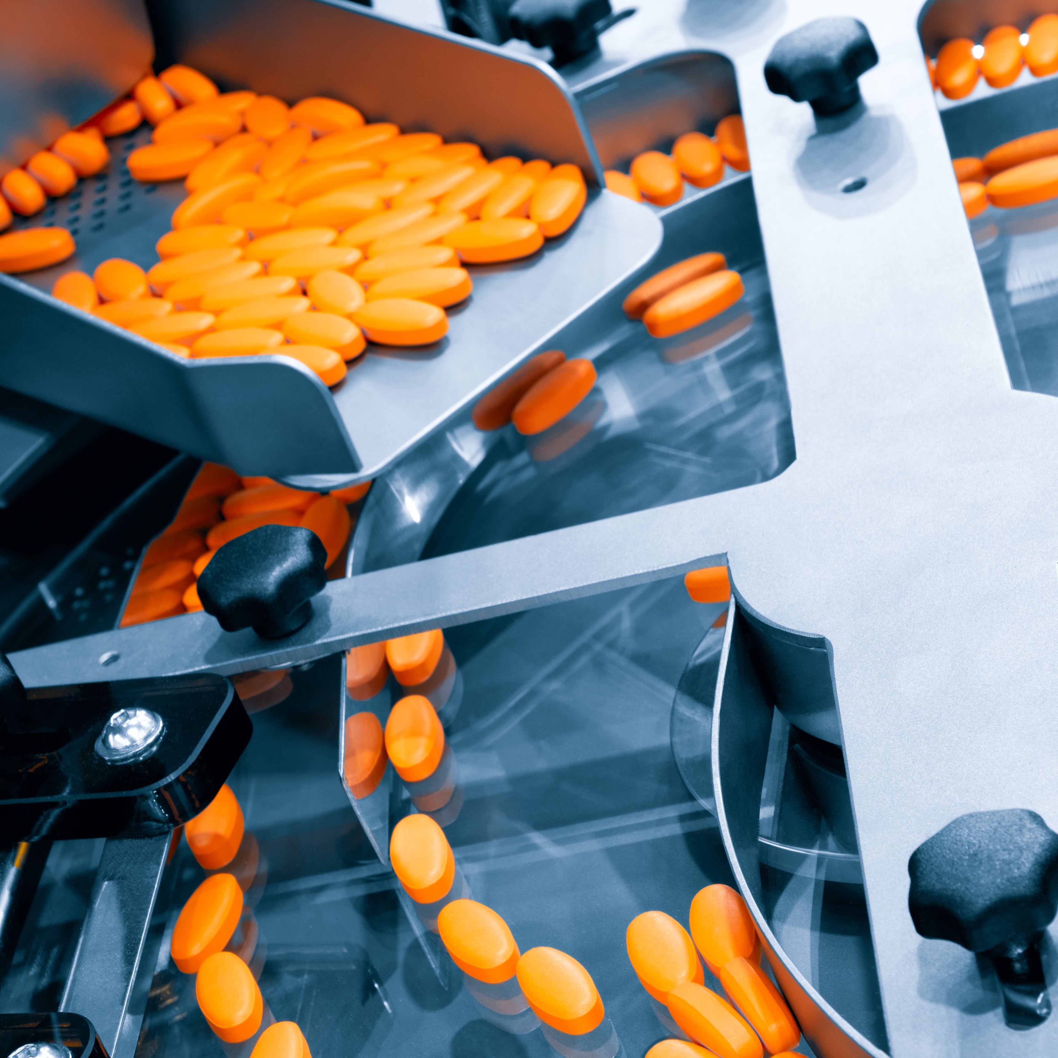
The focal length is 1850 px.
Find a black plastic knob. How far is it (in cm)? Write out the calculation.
Position in the image: (264, 581)
Opposite edges: (205, 609), (326, 550)
Apparent size = √((326 - 205)² + (609 - 550)²) = 135 px
True size ≈ 2.1 cm
Distance = focal length × true size / apparent size = 1850 × 2.1 / 135 = 28.8 cm
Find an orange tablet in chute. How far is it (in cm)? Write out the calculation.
Position in the image: (425, 286)
Opposite edges: (368, 290), (473, 285)
Apparent size = √((473 - 368)² + (290 - 285)²) = 105 px
True size ≈ 1.9 cm
Distance = focal length × true size / apparent size = 1850 × 1.9 / 105 = 33.5 cm
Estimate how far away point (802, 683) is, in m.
0.276
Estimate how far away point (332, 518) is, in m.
0.347
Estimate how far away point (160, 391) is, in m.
0.327
